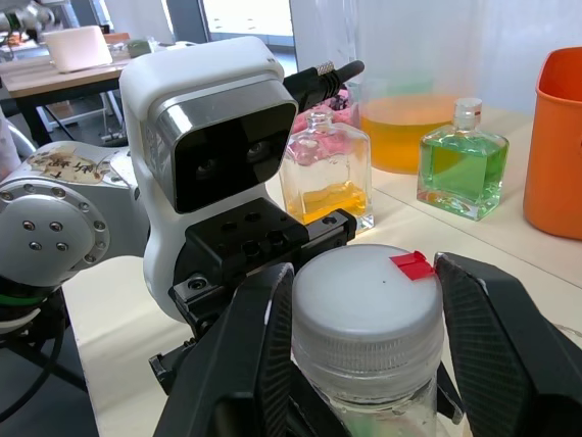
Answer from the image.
Quick one: is the green square bottle seen at (464, 168) under 6.2 cm wide? Write 1 for yes and 0 for no.
0
Depth-wise, which is further back, the green square bottle seen at (464, 168) or the cap seen at (367, 296)? Use a full sentence.
In terms of distance to the camera, between the green square bottle seen at (464, 168) and the cap seen at (367, 296) the larger belongs to the green square bottle.
